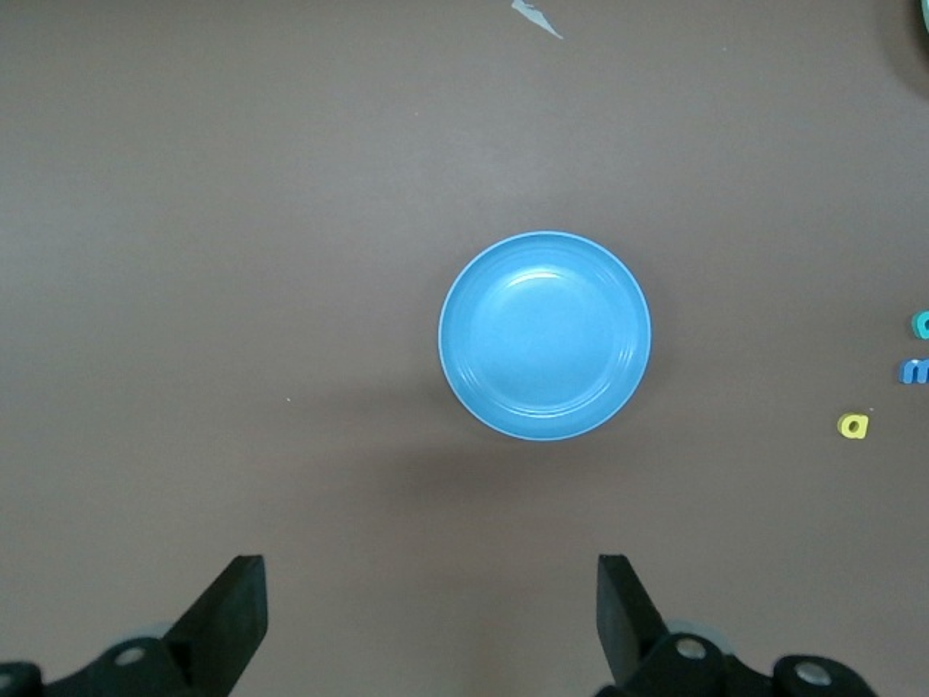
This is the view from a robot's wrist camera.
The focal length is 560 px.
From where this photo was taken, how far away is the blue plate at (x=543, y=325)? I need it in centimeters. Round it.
~54 cm.
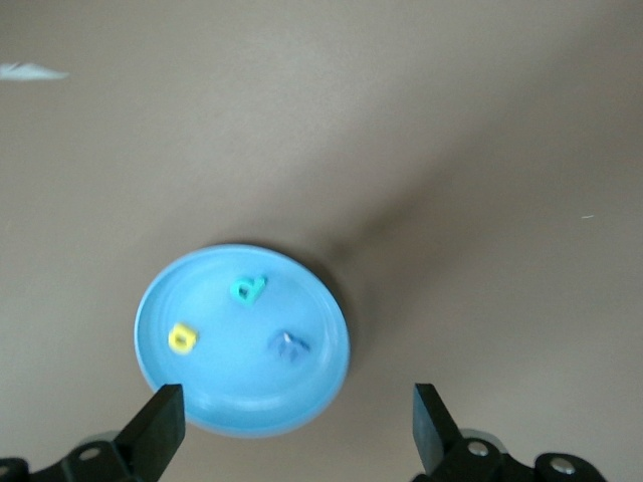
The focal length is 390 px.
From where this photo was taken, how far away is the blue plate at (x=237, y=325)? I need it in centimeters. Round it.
~38 cm.
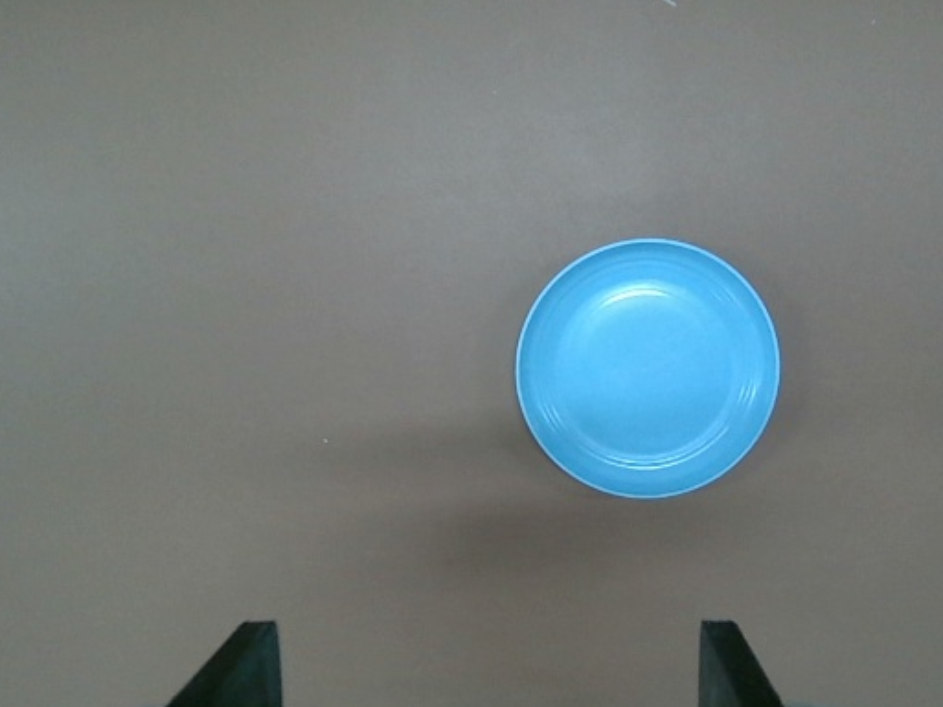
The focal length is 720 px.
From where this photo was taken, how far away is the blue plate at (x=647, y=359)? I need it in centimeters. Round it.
~55 cm.
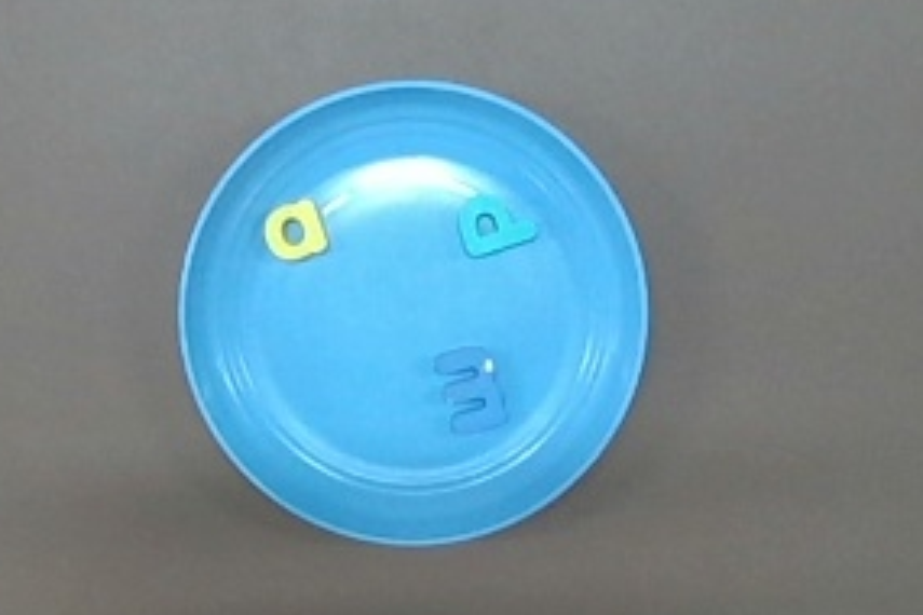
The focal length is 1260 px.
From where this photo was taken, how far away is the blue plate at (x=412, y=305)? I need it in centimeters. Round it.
~55 cm.
